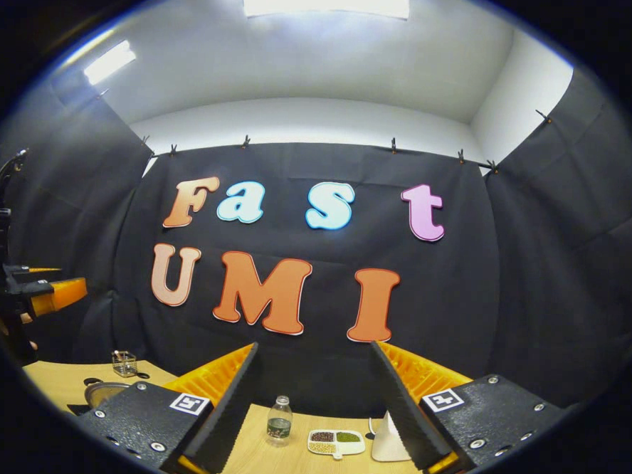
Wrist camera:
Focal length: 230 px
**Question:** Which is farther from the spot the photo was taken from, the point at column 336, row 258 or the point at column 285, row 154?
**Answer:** the point at column 285, row 154

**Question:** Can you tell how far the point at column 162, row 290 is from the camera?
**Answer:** about 81.1 cm

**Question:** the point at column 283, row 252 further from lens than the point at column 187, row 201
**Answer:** nope

